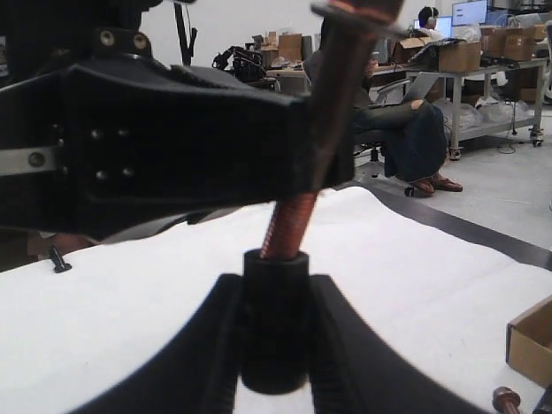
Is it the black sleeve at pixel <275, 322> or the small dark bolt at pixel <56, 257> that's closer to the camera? The black sleeve.
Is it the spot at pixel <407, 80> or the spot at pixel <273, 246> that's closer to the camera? The spot at pixel <273, 246>.
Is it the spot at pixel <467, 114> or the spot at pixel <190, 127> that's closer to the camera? The spot at pixel <190, 127>.
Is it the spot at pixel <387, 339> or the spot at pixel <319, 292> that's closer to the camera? The spot at pixel <319, 292>.
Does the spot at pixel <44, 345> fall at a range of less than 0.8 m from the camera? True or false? True.
